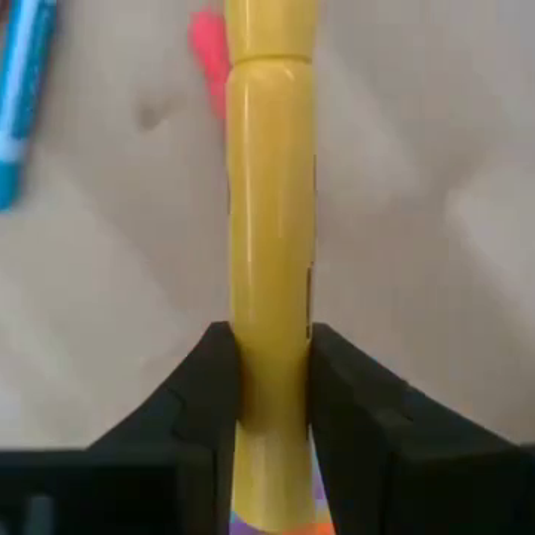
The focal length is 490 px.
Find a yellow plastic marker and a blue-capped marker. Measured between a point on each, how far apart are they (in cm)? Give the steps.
Yellow plastic marker: at (275, 199), depth ≈ 9.3 cm
Blue-capped marker: at (15, 110), depth ≈ 23.2 cm
Offset across the image ≈ 13.0 cm
Depth offset = 23.2 - 9.3 = 13.9 cm
Distance = √(offset across the image² + depth offset²) = √(13.0² + 13.9²) = 19.0 cm
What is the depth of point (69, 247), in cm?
25.6
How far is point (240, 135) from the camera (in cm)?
9.4
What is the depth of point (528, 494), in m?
0.038
